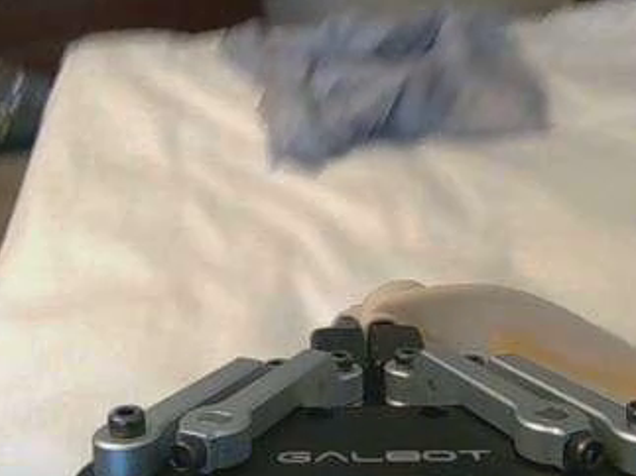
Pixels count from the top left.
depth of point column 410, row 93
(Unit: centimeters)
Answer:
The depth is 100.7 cm.
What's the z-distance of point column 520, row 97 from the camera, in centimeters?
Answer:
Somewhere near 107.0 cm.
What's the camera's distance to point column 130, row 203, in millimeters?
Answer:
Approximately 884 mm.
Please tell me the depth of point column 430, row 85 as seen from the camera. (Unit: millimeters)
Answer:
1029 mm from the camera.
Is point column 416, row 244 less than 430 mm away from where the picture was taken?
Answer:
no
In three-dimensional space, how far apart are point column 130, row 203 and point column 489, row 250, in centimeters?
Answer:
Best guess: 40.2 cm.
